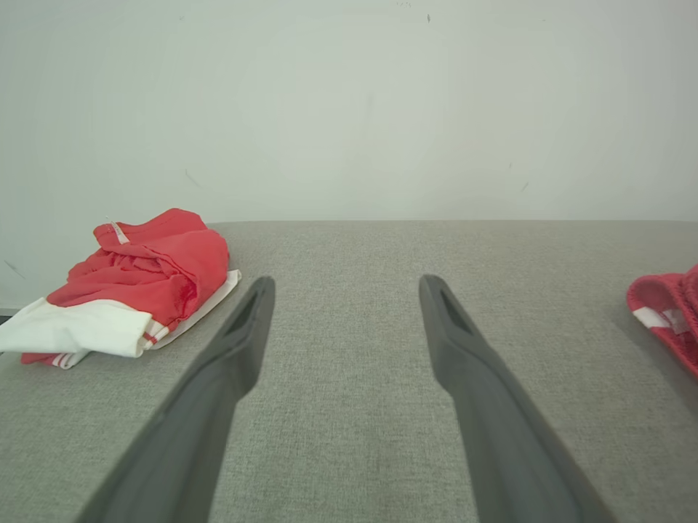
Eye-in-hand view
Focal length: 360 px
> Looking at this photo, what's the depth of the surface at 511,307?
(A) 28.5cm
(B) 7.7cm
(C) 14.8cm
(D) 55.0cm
(A) 28.5cm
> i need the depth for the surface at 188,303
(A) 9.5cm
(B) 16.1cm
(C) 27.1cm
(C) 27.1cm
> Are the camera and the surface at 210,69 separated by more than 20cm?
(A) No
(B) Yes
(B) Yes
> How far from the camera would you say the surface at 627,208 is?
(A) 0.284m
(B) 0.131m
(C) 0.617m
(C) 0.617m
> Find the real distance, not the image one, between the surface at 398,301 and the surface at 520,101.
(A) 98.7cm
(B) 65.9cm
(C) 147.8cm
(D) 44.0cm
(D) 44.0cm
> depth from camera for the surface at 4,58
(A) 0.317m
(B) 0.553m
(B) 0.553m
